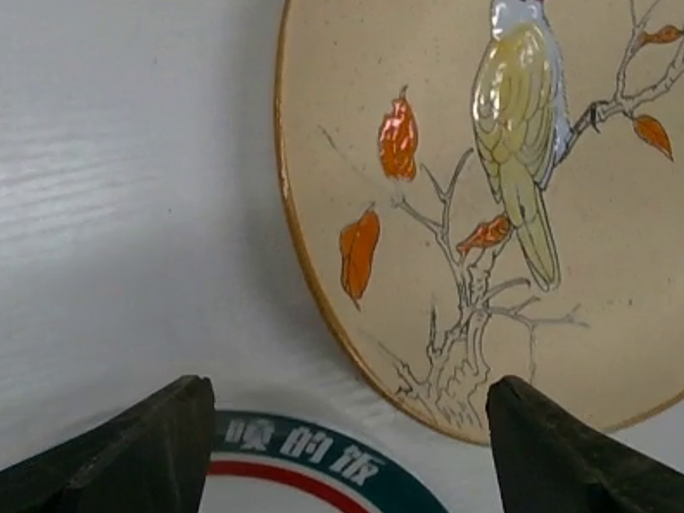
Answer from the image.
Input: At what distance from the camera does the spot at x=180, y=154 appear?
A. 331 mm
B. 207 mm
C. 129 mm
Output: B.
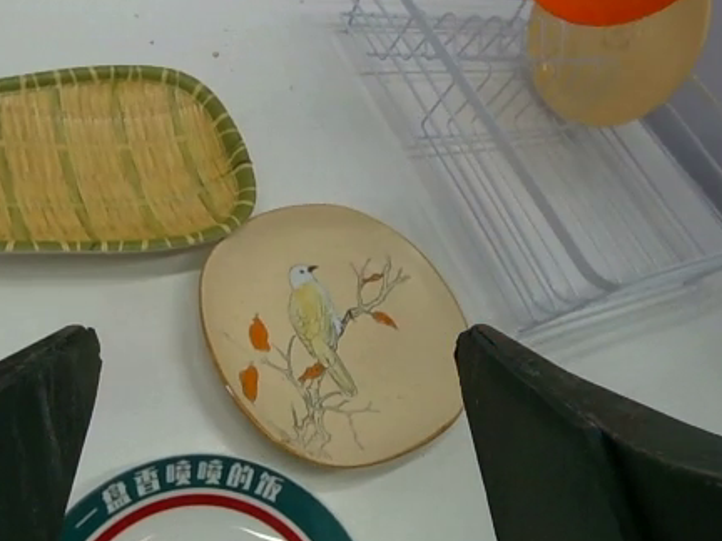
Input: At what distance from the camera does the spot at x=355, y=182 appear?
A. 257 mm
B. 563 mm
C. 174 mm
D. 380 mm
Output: B.
